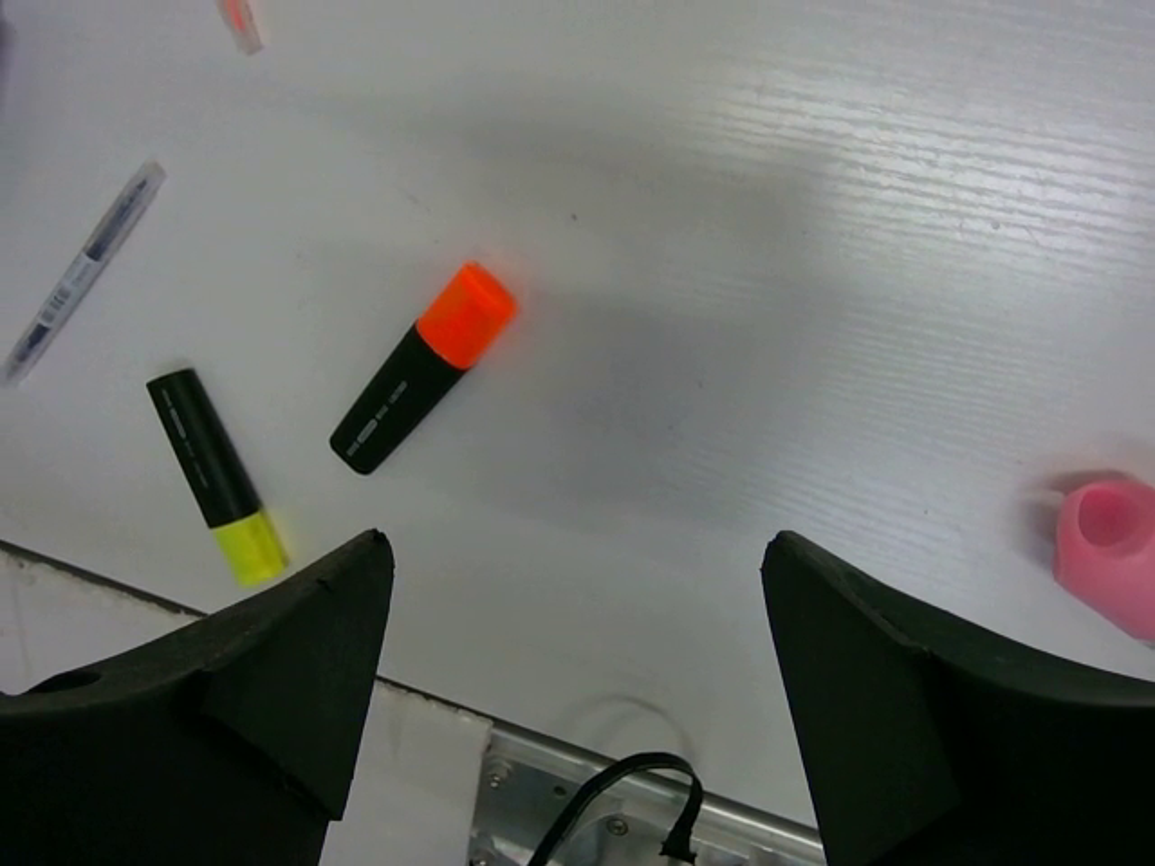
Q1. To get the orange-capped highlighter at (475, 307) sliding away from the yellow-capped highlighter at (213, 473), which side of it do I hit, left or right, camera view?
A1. Left

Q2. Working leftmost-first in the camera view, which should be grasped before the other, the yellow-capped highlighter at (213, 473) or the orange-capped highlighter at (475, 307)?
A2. The yellow-capped highlighter

